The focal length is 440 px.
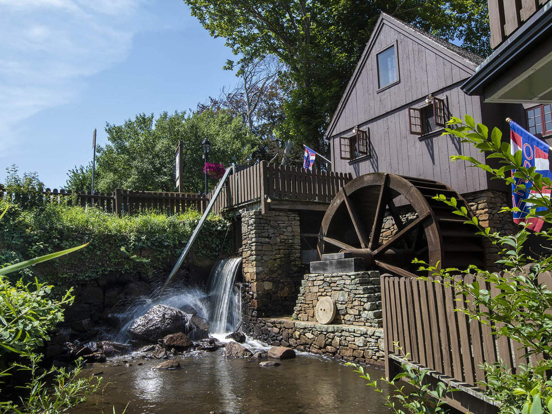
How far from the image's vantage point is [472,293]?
174 cm

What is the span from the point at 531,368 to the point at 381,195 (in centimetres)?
828

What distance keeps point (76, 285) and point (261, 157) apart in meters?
16.5

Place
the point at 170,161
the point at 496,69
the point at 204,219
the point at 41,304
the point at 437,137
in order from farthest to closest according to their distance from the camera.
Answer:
the point at 170,161, the point at 204,219, the point at 437,137, the point at 41,304, the point at 496,69

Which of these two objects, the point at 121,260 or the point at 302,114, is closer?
the point at 121,260

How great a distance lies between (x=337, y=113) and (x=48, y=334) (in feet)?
30.7

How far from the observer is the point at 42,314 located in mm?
5008

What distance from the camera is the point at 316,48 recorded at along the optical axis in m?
17.8

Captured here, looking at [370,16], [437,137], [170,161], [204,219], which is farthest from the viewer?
[170,161]

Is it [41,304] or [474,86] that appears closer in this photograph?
[474,86]

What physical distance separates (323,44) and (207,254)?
35.0 ft

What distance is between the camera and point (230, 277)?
37.0ft

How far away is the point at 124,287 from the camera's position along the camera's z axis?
11339 millimetres

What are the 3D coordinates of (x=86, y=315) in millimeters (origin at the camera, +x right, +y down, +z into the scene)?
(-4507, 2585, 10547)

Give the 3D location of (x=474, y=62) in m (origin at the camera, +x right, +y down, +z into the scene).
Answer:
(4.32, -3.13, 9.48)

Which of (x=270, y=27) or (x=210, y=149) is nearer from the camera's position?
(x=270, y=27)

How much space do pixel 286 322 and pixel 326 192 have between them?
3.91m

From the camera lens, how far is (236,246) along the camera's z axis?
41.9 feet

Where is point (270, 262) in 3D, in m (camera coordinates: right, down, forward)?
(-0.13, 1.37, 10.79)

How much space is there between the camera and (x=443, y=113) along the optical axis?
9948 mm

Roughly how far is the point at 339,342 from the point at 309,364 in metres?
0.70

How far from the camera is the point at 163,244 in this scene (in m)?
12.0

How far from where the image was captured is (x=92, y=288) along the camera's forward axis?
1092 cm
